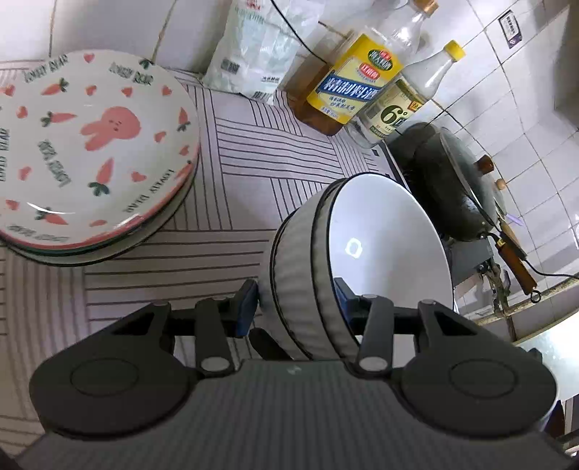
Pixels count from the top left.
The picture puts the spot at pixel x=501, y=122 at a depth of 63.2 cm.
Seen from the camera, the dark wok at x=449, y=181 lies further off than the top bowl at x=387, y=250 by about 25.6 cm.
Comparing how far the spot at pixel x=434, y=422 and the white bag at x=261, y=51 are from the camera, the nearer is the spot at pixel x=434, y=422.
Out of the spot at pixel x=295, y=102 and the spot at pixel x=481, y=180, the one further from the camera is the spot at pixel x=481, y=180.
